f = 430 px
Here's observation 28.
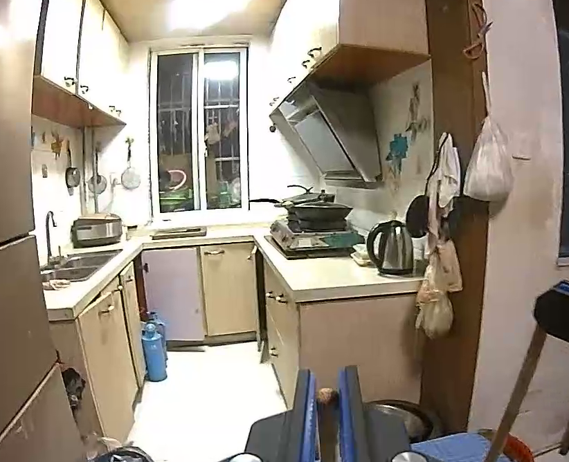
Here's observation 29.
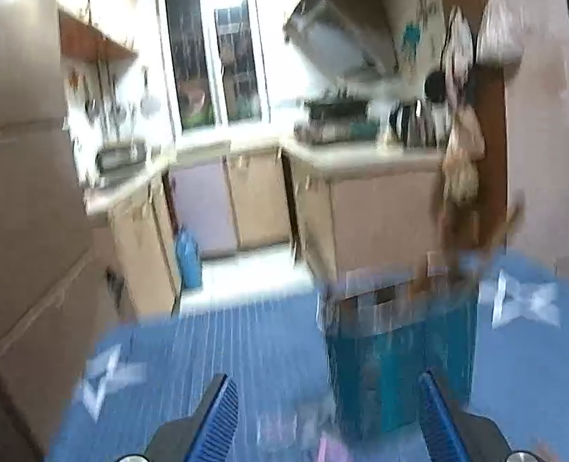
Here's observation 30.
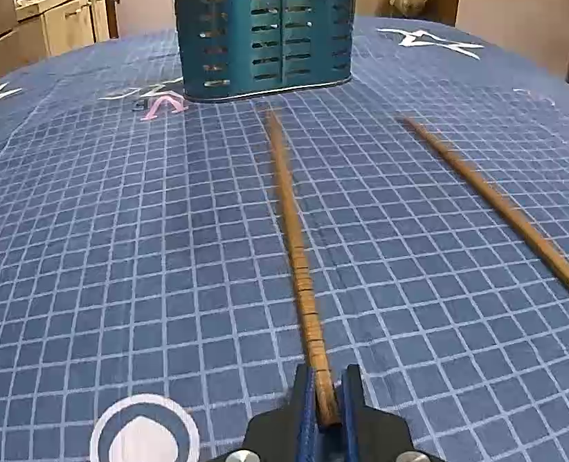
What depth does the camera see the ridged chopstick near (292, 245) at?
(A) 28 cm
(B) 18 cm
B
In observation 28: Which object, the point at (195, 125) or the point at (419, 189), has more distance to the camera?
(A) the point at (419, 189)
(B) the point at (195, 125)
B
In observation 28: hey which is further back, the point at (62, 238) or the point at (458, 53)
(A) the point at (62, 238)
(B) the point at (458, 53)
A
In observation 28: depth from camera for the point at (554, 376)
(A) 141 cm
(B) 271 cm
A
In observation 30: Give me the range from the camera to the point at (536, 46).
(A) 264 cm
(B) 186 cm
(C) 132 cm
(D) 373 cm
C
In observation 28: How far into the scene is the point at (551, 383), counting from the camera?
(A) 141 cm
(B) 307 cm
A
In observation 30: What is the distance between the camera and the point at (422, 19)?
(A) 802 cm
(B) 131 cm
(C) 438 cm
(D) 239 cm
B
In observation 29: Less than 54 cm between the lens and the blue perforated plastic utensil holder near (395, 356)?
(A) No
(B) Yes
B
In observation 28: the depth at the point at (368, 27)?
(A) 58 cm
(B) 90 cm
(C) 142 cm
C
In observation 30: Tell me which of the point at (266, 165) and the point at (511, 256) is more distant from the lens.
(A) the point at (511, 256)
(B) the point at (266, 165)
B
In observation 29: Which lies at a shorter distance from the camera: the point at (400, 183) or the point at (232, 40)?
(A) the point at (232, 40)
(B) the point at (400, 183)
B
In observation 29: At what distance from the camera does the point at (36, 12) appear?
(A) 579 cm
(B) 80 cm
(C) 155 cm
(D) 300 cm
B
